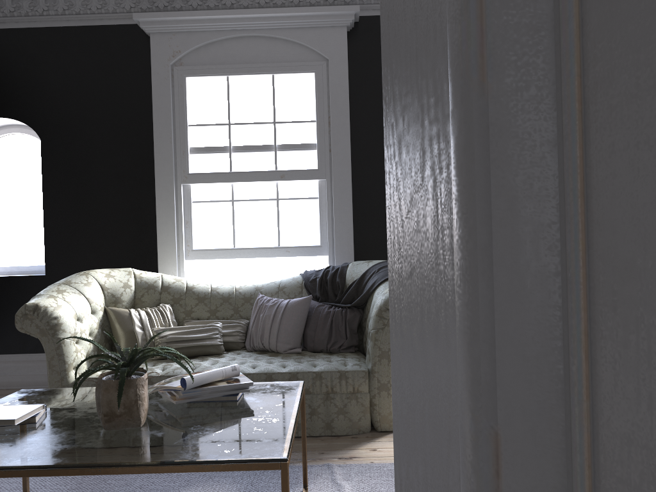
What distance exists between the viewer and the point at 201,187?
5429 mm

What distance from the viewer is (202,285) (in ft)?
16.1

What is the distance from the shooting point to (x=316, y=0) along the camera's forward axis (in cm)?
538

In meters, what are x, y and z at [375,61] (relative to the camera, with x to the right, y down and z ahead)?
(0.45, -1.87, 5.44)

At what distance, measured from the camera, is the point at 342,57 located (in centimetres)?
530

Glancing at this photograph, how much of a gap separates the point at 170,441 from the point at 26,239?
4.65m

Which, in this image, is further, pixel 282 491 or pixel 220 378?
pixel 220 378

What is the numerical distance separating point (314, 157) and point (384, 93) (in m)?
5.16

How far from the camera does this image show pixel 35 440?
2063 mm

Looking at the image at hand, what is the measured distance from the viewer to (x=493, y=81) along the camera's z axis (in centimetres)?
19

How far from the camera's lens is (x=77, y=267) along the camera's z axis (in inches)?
215

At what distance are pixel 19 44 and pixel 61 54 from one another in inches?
16.2

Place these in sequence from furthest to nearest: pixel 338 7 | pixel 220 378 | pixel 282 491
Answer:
1. pixel 338 7
2. pixel 220 378
3. pixel 282 491

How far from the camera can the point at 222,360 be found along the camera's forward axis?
4155 millimetres

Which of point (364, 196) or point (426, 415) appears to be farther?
point (364, 196)

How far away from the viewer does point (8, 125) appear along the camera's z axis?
18.9ft

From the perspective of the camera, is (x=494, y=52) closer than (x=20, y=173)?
Yes

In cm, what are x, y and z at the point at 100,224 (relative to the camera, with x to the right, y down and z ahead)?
(-219, -32, 547)

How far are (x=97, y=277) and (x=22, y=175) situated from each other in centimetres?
210

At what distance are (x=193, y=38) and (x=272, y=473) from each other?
4.01 metres

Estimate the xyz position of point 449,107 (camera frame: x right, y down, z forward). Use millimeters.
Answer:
(46, -57, 215)

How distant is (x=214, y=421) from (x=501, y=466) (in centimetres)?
218

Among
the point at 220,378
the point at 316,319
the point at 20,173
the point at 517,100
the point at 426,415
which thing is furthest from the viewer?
the point at 20,173
